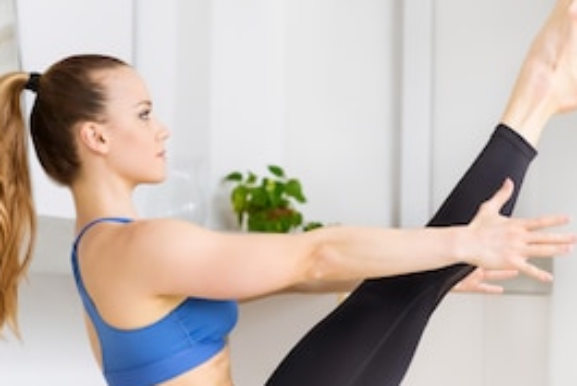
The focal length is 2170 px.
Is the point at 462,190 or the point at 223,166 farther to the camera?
the point at 223,166

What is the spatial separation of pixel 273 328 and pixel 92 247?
3366mm

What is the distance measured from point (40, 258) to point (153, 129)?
233 centimetres

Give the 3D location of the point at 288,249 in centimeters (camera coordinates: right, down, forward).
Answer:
(0, 9, 349)

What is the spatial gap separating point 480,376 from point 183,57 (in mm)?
1610

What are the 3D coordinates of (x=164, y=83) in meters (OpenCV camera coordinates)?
(-0.42, -0.37, 7.31)

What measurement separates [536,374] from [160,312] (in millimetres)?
4761

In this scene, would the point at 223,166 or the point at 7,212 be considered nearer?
the point at 7,212

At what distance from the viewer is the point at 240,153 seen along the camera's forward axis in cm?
751

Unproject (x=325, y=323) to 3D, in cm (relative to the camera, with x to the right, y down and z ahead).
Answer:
(6, 22, 367)

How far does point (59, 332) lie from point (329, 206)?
1.51m

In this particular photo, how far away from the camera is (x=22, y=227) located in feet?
12.6

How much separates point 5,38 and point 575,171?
266cm

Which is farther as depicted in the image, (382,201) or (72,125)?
(382,201)

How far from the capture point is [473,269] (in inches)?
145

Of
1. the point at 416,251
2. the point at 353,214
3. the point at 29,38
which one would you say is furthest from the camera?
the point at 353,214

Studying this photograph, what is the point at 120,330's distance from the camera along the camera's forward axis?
143 inches

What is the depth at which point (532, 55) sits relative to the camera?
153 inches

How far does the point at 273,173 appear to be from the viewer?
24.3ft

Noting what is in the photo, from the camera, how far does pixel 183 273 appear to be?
3.51 meters

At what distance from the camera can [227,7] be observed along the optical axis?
7.44 m

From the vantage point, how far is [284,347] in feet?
23.0

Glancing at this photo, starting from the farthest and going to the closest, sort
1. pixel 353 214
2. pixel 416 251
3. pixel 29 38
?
pixel 353 214 → pixel 29 38 → pixel 416 251
